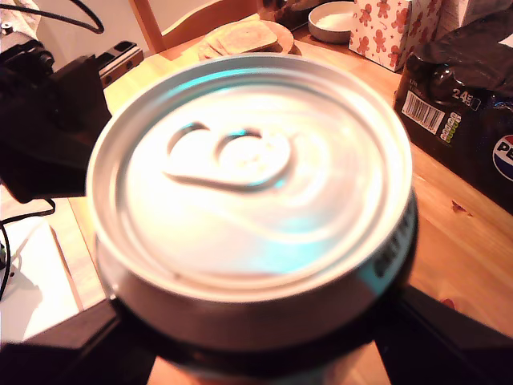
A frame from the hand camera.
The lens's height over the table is 14.7 inches.
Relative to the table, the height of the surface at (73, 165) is 9.7 inches.
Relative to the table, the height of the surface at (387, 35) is 2.5 inches.
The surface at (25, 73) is 10.8 inches above the table.
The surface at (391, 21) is 3.5 inches above the table.
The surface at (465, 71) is 4.8 inches above the table.
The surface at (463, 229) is 0.0 inches above the table.
